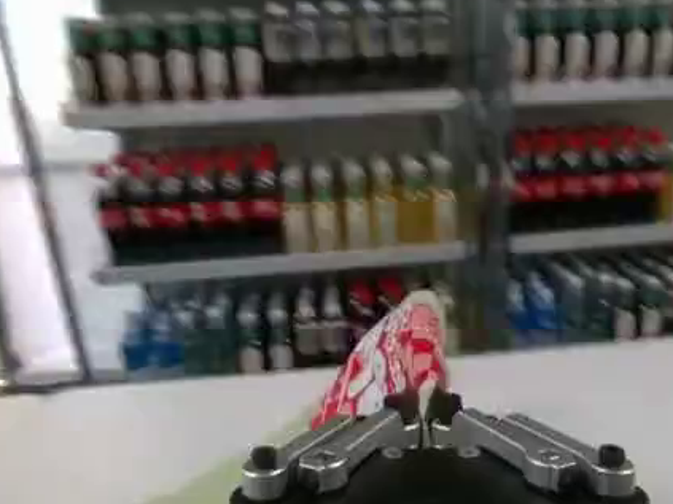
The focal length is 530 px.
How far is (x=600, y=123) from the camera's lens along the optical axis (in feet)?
4.918

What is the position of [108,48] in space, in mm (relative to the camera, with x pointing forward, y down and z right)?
(1208, -441, -489)

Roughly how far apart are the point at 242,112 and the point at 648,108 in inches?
47.45

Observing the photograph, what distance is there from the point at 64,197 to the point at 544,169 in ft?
4.695

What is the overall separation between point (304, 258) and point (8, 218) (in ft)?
3.995

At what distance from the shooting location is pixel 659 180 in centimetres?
125.7

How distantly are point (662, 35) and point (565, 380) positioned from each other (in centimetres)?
108.6

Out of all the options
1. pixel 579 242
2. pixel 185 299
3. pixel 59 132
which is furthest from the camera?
pixel 59 132

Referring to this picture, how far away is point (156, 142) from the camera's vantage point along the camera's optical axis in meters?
1.528

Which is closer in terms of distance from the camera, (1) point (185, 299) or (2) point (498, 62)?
(2) point (498, 62)

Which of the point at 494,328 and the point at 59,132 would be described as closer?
the point at 494,328

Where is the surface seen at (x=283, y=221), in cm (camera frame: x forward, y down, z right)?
(128.7, -7.2, -12.2)

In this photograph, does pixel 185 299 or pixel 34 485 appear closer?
pixel 34 485

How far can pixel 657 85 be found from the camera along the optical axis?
1.207m

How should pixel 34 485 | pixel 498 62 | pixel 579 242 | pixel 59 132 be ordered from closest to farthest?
pixel 34 485, pixel 498 62, pixel 579 242, pixel 59 132

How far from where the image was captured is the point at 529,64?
123.8 centimetres

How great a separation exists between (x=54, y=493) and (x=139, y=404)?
5.02 inches

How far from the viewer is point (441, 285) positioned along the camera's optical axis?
1.425 metres

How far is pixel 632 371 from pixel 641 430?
0.354ft

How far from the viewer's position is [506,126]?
112.5cm

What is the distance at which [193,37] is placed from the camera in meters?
1.210

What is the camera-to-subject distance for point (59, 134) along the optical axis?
169.7cm

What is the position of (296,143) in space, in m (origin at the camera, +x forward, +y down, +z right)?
(1.505, -0.302, -0.106)
